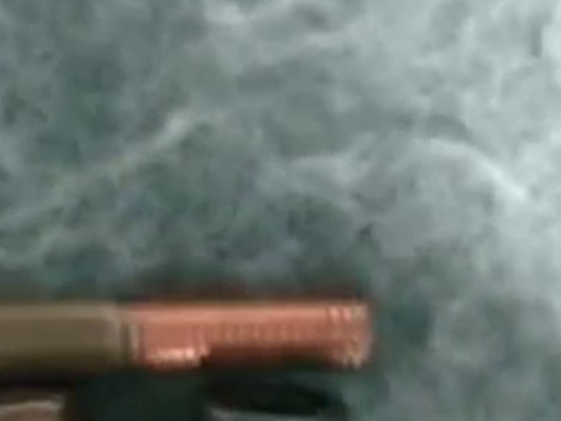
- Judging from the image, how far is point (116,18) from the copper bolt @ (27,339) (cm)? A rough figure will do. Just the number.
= 4
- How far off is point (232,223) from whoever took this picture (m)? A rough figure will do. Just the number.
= 0.12
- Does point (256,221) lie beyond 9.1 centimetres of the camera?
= yes
